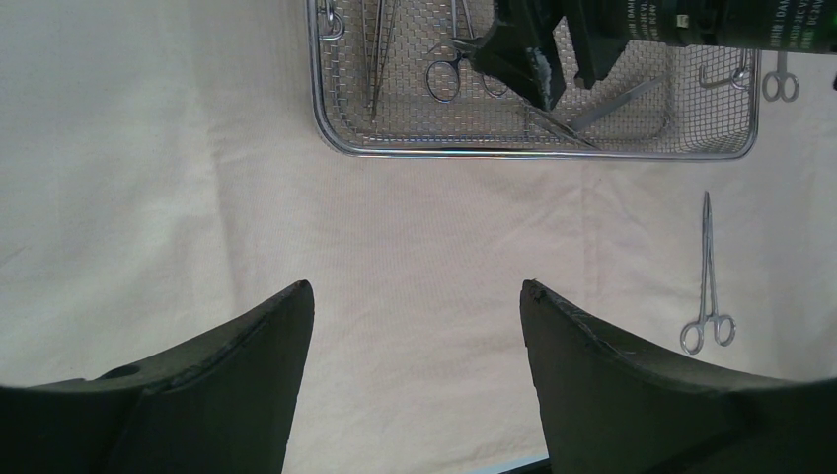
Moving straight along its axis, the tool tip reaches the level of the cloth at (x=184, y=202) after 10.9 centimeters.
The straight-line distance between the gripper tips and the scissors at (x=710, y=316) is 41.2 centimeters.
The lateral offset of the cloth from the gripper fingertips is 15.0 centimeters to the left.
